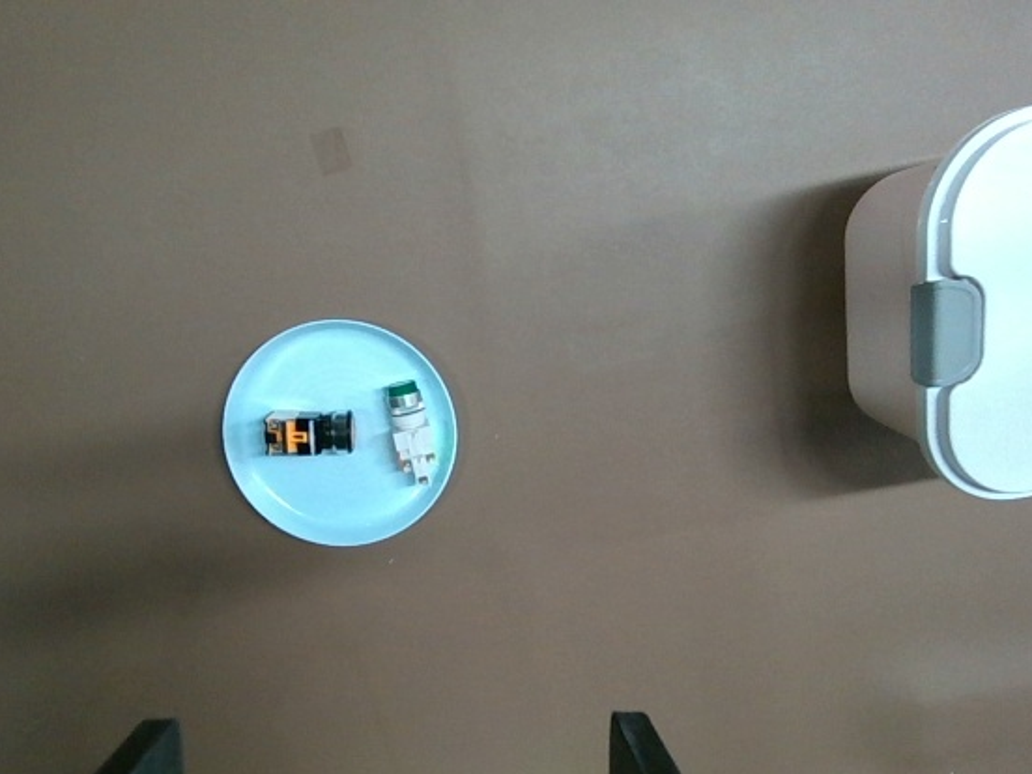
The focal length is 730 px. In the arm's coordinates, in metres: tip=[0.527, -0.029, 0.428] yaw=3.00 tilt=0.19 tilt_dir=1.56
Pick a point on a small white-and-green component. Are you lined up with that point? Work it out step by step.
Small white-and-green component: at (414, 425)
Spot straight below the gripper: (420, 391)
Offset right in the image ≈ -0.006 m
Offset up in the image ≈ -0.024 m
Image right, in the arm's axes = (cos(yaw), sin(yaw)) = (cos(3.00), sin(3.00)) = (-0.990, 0.141)
Image up, in the arm's axes = (-sin(yaw), cos(yaw)) = (-0.141, -0.990)
Move = offset right × image right + offset up × image up = -0.006 × (-0.990, 0.141) + (-0.024) × (-0.141, -0.990) = (0.009, 0.023) m
New position = tip + move = (0.527, -0.029) + (0.009, 0.023) = (0.536, -0.006) m
Length of the move = √(0.009² + 0.023²) = 0.025 m
Lined up (within 0.02 m)? 0.025 ≥ 0.02, so no
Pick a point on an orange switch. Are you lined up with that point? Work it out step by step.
Orange switch: at (307, 432)
Spot straight below the gripper: (420, 391)
Offset right in the image ≈ -0.088 m
Offset up in the image ≈ -0.028 m
Image right, in the arm's axes = (cos(yaw), sin(yaw)) = (cos(3.00), sin(3.00)) = (-0.990, 0.141)
Image up, in the arm's axes = (-sin(yaw), cos(yaw)) = (-0.141, -0.990)
Move = offset right × image right + offset up × image up = -0.088 × (-0.990, 0.141) + (-0.028) × (-0.141, -0.990) = (0.091, 0.015) m
New position = tip + move = (0.527, -0.029) + (0.091, 0.015) = (0.618, -0.014) m
Length of the move = √(0.091² + 0.015²) = 0.092 m
Lined up (within 0.02 m)? 0.092 ≥ 0.02, so no
